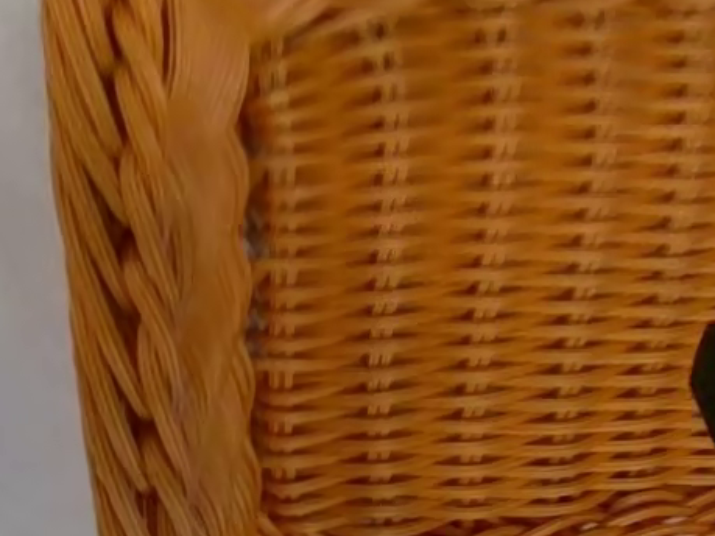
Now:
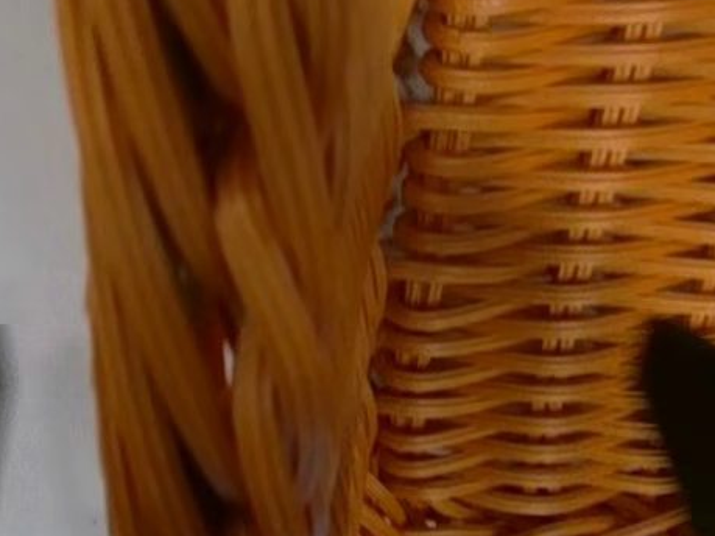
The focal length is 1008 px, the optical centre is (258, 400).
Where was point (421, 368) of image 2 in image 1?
[287, 433]
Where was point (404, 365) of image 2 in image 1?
[275, 432]
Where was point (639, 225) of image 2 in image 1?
[421, 326]
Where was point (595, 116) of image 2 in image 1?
[378, 257]
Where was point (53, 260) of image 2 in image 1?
[27, 378]
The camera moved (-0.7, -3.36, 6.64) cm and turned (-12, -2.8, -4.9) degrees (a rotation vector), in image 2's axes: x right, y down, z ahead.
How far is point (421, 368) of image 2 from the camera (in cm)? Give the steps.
Match in image 1: (287, 433)
Lens distortion: small
Corrected for the turn = (287, 433) rotated by (12, 2.8, 4.9) degrees = (344, 225)
Parallax in y = 225 - 368 = -143 px
Pixels from centre = 225 - 400 = -175 px
Depth = (focal length * move down - pixels from centre * move ahead) / parallax = (1008 * (-3.36) - (-175) * 6.64) / (-143) = (-3386.88 - (-1162)) / (-143) = -2224.88 / (-143) = 15.6 cm
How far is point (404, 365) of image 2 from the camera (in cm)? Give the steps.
Match in image 1: (275, 432)
Lens distortion: small
Corrected for the turn = (275, 432) rotated by (12, 2.8, 4.9) degrees = (331, 223)
Parallax in y = 223 - 365 = -142 px
Pixels from centre = 223 - 400 = -177 px
Depth = (focal length * move down - pixels from centre * move ahead) / parallax = (1008 * (-3.36) - (-177) * 6.64) / (-142) = (-3386.88 - (-1175.28)) / (-142) = -2211.6 / (-142) = 15.6 cm
